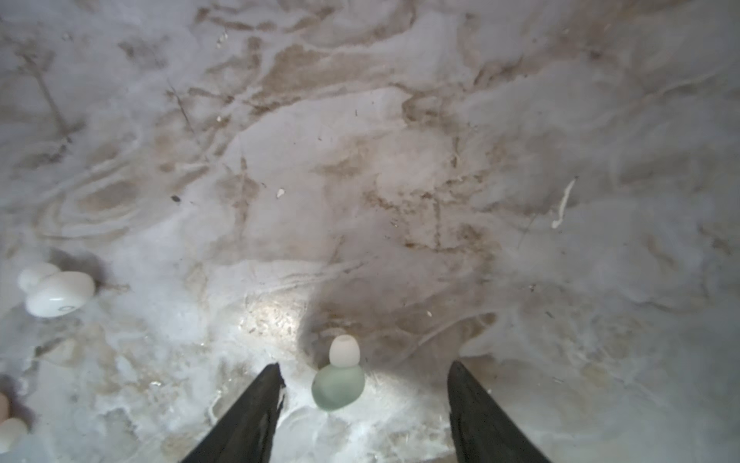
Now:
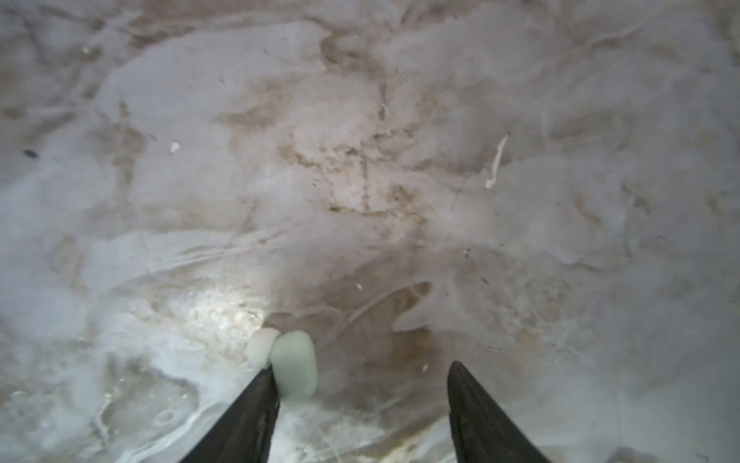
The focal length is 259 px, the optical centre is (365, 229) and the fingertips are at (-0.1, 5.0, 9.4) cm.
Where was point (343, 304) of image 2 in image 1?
[414, 329]
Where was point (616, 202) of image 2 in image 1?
[692, 243]
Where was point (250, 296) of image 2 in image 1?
[334, 318]
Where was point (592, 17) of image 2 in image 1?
[664, 66]
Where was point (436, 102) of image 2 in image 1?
[505, 151]
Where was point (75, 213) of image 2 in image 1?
[204, 245]
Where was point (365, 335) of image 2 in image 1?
[433, 358]
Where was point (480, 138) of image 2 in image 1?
[547, 182]
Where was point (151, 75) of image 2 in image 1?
[265, 136]
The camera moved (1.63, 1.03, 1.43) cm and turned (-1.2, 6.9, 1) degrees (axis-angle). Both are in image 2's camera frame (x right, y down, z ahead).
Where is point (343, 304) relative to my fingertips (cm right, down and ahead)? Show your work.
Same point in image 1: (414, 329)
Lens distortion: small
With the camera's turn undone = (414, 329) rotated by (1.2, -6.9, -1) degrees = (384, 321)
Parallax in x = 384 - 343 = 41 px
Pixels from centre = 384 - 365 = 19 px
Depth = (focal length * move right - pixels from centre * move ahead) / parallax = (259 * 1.63 - 19 * 1.43) / 41 = (422.17 - 27.17) / 41 = 395 / 41 = 9.6 cm
Right of the camera ~ -0.8 cm
Down from the camera ~ 2.6 cm
From the fingertips = (right, down, depth) - fingertips = (-0.8, 2.6, 9.6) - (-0.1, 5.0, 9.4) = (-0.7, -2.4, 0.2) cm
Between the fingers? no
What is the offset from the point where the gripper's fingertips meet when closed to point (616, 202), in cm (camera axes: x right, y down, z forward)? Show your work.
Same point in image 1: (692, 243)
Lens distortion: small
With the camera's turn undone = (692, 243) rotated by (1.2, -6.9, -1) degrees = (621, 231)
Parallax in y = 231 - 202 = 29 px
Pixels from centre = 231 - 229 = 2 px
Depth = (focal length * move down - pixels from centre * move ahead) / parallax = (259 * 1.03 - 2 * 1.43) / 29 = (266.77 - 2.86) / 29 = 263.91 / 29 = 9.1 cm
Right of the camera = (x - centre x) * depth / focal length = (616 - 365) * 9.1 / 259 = 8.8 cm
Down from the camera = (y - centre y) * depth / focal length = (202 - 229) * 9.1 / 259 = -0.9 cm
From the fingertips = (right, down, depth) - fingertips = (8.8, -0.9, 9.1) - (-0.1, 5.0, 9.4) = (8.9, -5.9, -0.3) cm
Between the fingers? no
